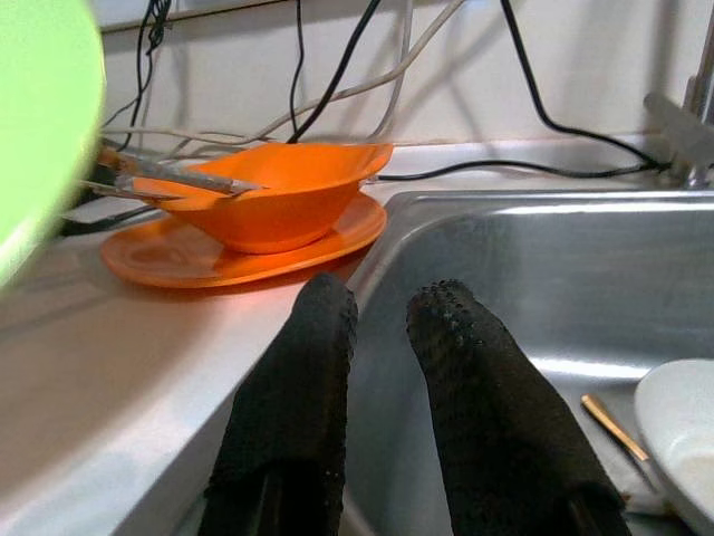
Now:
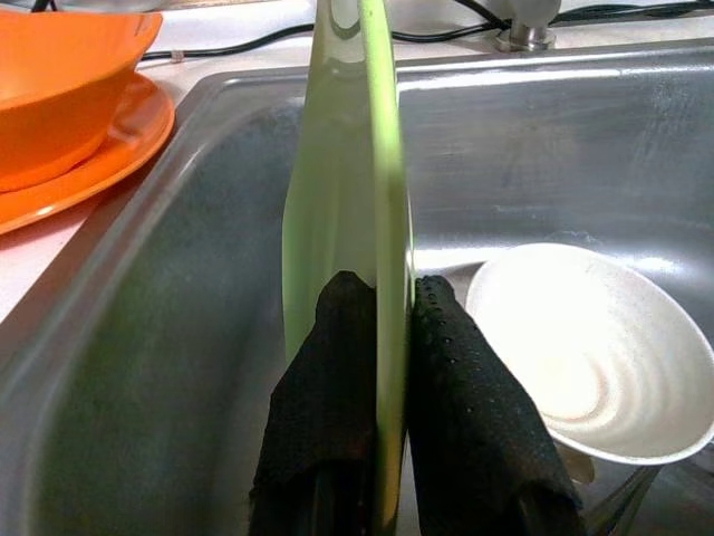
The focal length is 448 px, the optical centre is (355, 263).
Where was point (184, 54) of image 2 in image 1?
[378, 177]
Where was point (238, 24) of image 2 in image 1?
[424, 159]
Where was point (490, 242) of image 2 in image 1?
[648, 361]
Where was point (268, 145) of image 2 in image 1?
[449, 246]
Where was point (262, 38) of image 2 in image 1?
[438, 170]
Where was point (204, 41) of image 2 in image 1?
[396, 170]
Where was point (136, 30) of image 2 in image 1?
[372, 156]
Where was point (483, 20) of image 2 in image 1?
[641, 162]
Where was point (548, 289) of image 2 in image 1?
out of view
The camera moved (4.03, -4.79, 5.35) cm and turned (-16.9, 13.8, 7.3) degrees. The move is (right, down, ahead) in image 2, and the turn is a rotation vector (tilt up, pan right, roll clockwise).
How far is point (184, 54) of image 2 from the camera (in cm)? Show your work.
In image 1: (378, 177)
Lens distortion: small
Corrected for the turn = (378, 177) rotated by (16.9, -13.8, -7.3) degrees = (243, 28)
Disparity in x = 243 - 184 = 59 px
Pixels from centre = 243 - 355 = -112 px
Depth = (focal length * move right - pixels from centre * move ahead) / disparity = (448 * 4.03 - (-112) * 5.35) / 59 = (1805.44 - (-599.2)) / 59 = 2404.64 / 59 = 40.8 cm
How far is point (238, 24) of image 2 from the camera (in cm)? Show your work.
In image 1: (424, 159)
Lens distortion: small
Corrected for the turn = (424, 159) rotated by (16.9, -13.8, -7.3) degrees = (292, 3)
Disparity in x = 292 - 238 = 54 px
Pixels from centre = 292 - 355 = -63 px
Depth = (focal length * move right - pixels from centre * move ahead) / disparity = (448 * 4.03 - (-63) * 5.35) / 54 = (1805.44 - (-337.05)) / 54 = 2142.49 / 54 = 39.7 cm
